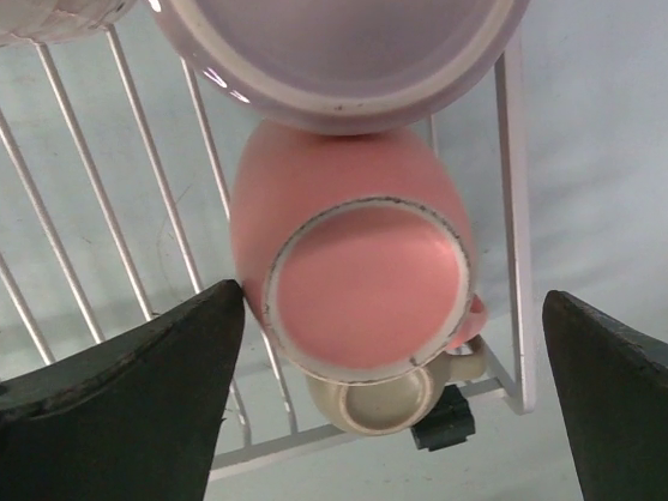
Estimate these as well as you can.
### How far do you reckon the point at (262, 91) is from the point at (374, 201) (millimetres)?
Approx. 39 millimetres.

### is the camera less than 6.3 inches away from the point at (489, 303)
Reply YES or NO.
NO.

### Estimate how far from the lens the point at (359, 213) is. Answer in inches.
Approx. 5.0 inches.

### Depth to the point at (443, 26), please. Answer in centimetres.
Approx. 13.0 centimetres.

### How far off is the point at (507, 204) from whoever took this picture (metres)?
Approx. 0.195 metres.

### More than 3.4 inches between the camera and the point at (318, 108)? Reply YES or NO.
YES.

